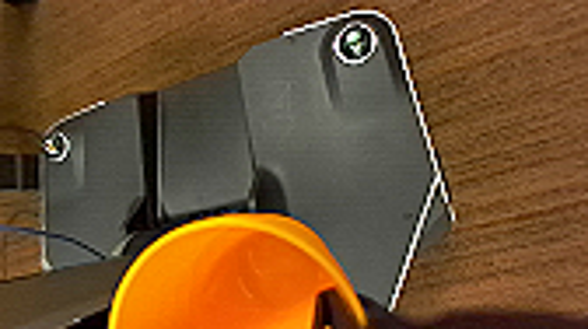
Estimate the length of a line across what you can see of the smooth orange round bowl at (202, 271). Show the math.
Physical span ≈ 7.4 cm
Edge pixels: (127, 271), (341, 271)
Apparent span = 341 - 127 = 214 px
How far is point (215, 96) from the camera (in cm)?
53.9
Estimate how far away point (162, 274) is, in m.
0.118
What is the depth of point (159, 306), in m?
0.119
